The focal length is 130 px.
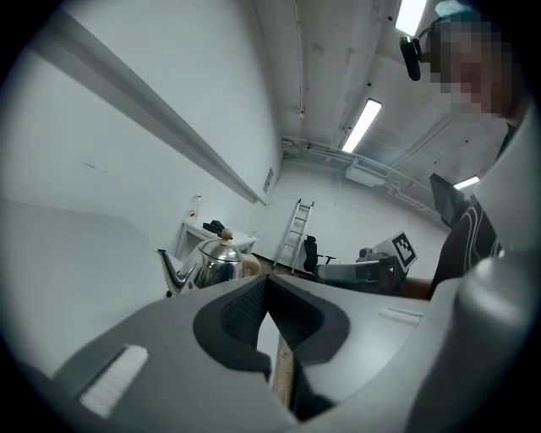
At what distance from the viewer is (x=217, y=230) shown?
1194 millimetres

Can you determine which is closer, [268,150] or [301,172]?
[268,150]

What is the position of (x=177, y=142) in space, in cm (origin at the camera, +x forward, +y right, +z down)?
(77.4, -71.0, -54.9)

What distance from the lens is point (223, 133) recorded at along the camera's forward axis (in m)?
1.057

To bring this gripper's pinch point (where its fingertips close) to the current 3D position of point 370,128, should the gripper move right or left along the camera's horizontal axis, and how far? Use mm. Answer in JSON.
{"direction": "right", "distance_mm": 2012}

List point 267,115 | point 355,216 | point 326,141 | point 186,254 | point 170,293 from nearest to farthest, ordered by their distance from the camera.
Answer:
point 170,293 → point 186,254 → point 267,115 → point 326,141 → point 355,216

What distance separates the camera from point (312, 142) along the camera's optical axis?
2.658 m

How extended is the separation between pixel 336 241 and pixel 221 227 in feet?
9.988

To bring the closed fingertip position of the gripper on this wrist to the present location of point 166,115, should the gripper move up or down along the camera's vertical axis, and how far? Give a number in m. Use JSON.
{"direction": "up", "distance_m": 0.708}

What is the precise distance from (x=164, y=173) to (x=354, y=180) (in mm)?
4059

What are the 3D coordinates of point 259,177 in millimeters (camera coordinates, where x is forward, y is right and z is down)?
(2324, -200, -691)

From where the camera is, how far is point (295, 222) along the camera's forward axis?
340.3cm

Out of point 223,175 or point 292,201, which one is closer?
point 223,175

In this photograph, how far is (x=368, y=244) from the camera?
300.9 cm

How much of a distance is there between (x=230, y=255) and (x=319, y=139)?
133.51 inches

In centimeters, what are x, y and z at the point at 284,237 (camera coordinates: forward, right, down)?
(339.7, 39.6, 62.9)

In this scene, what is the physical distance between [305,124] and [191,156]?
8.332 ft

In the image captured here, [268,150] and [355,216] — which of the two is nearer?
[268,150]

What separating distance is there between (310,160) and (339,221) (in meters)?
2.004

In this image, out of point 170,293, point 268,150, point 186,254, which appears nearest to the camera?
point 170,293

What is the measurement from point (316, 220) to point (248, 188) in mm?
2124

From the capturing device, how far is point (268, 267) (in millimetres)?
2943

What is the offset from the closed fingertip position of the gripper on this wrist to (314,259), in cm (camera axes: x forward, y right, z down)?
(274.9, 106.9, 102.9)

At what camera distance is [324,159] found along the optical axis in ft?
11.171

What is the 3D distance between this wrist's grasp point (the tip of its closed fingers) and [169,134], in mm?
1119

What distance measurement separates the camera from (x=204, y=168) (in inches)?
46.36

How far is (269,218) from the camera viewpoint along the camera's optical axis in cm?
355.0
